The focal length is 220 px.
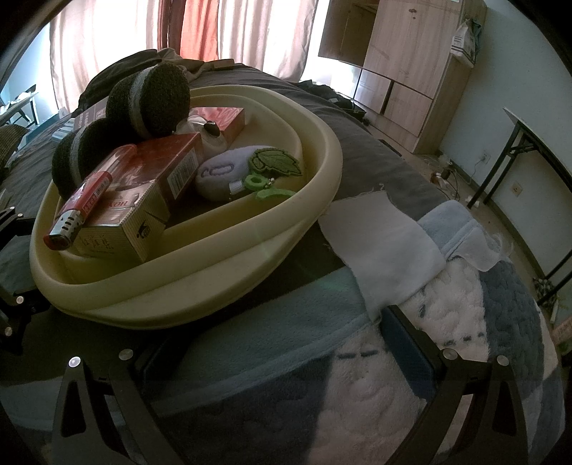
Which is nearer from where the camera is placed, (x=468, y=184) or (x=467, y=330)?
(x=467, y=330)

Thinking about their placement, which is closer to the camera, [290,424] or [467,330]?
[290,424]

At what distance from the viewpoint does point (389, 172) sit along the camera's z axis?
0.645 feet

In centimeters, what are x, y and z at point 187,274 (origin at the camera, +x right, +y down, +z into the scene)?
(-3.8, 1.3, 7.9)

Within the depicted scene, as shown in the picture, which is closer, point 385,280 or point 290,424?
point 290,424

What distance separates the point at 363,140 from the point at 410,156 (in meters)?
1.536

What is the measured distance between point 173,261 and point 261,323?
0.051 meters

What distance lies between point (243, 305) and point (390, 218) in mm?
121

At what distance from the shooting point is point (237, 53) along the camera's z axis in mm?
1222

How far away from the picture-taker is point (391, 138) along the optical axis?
5.052 ft

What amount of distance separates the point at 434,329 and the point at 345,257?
0.235 ft

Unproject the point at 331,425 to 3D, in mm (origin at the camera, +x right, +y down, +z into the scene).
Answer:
(20, 83, 73)

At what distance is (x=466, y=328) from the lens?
0.321 ft

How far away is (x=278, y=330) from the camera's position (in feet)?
0.329

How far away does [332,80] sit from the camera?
1.743m

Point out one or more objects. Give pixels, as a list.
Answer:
- lighter [80,211]
- plush keyring [228,171]

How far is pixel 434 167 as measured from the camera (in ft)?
4.534

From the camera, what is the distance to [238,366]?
90 mm
